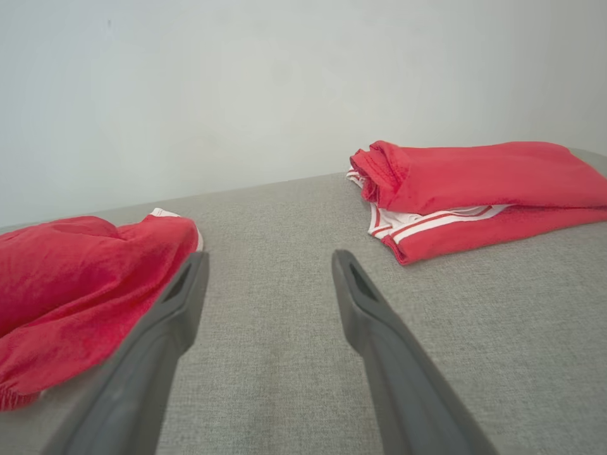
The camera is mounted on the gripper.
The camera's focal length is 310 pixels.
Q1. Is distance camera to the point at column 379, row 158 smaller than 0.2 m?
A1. no

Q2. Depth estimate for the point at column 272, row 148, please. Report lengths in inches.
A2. approximately 20.8 in

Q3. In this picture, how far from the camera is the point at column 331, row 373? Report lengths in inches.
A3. approximately 6.8 in

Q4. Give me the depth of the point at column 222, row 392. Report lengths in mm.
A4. approximately 171 mm

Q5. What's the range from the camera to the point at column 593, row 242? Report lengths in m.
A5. approximately 0.228 m

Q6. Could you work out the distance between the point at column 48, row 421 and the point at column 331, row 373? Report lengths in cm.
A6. approximately 17.0 cm

